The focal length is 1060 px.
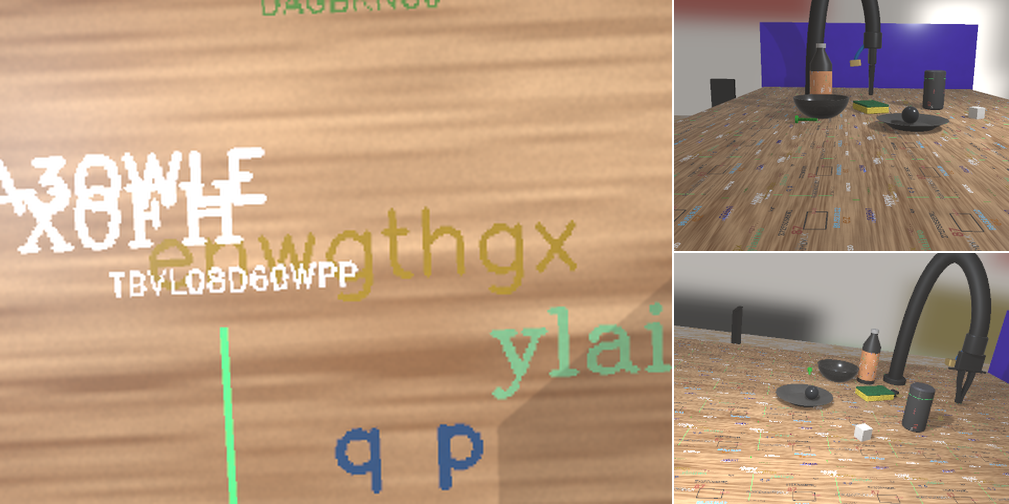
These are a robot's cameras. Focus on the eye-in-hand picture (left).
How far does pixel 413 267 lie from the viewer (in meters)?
0.125

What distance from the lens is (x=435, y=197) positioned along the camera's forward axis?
0.124 meters

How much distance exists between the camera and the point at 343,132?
122 millimetres

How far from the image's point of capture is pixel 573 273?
4.93 inches

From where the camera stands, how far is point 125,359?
125 mm

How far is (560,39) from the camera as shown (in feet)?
0.399

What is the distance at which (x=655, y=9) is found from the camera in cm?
12.1

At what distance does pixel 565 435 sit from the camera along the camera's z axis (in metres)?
0.128

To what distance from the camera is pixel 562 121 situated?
12.3 centimetres

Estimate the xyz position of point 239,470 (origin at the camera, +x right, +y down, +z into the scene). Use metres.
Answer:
(-0.012, 0.026, 0.127)
